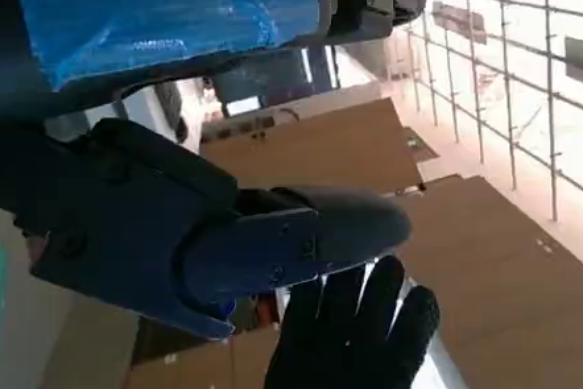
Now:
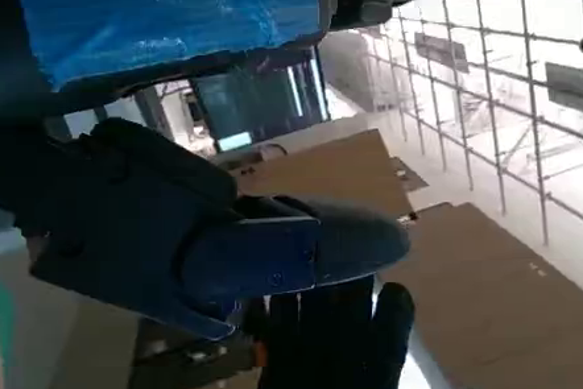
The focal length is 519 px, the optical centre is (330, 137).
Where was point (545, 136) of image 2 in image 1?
[560, 112]
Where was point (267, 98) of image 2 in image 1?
[276, 64]
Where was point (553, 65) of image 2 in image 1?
[573, 39]
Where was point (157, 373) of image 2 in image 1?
[164, 329]
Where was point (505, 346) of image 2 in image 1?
[507, 319]
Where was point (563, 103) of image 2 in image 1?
[581, 79]
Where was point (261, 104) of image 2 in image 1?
[271, 71]
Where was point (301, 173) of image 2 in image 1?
[311, 140]
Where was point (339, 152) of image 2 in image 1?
[351, 120]
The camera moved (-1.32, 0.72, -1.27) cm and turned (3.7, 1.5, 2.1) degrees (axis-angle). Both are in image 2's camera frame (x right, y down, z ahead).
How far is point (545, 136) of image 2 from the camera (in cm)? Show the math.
Match in image 1: (560, 112)
Lens distortion: small
With the camera's turn undone = (560, 112) rotated by (-3.7, -1.5, -2.1) degrees = (543, 138)
Parallax in x = 543 − 545 = -2 px, too small to triangulate
Estimated depth ≈ 366.7 cm
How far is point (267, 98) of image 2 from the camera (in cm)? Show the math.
Match in image 1: (276, 64)
Lens distortion: small
With the camera's turn undone = (276, 64) rotated by (-3.7, -1.5, -2.1) degrees = (261, 100)
Parallax in x = 261 − 267 = -6 px, too small to triangulate
Estimated depth ≈ 138.0 cm
